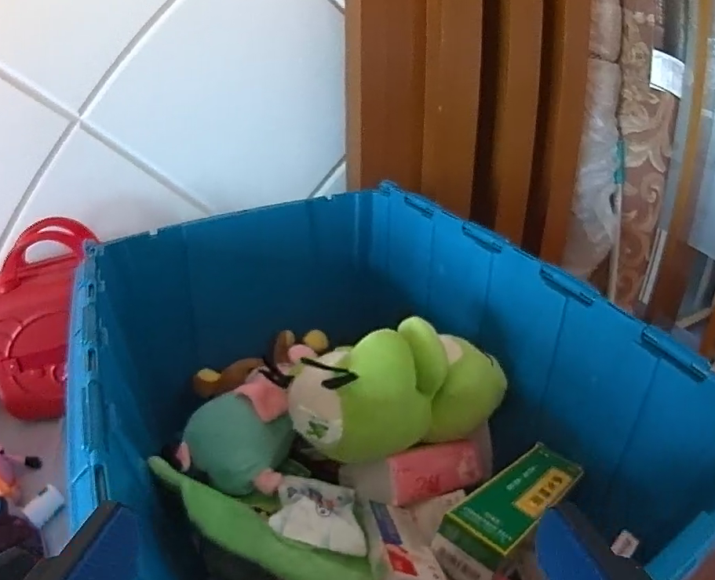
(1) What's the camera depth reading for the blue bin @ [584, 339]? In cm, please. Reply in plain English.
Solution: The depth is 37.5 cm.
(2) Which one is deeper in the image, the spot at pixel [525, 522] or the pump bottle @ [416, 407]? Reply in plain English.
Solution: I can't find the pump bottle in this picture.
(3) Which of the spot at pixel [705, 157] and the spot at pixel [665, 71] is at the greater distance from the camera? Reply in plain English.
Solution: The spot at pixel [705, 157].
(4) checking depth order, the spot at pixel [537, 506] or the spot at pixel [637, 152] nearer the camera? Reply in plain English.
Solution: Should be the spot at pixel [537, 506].
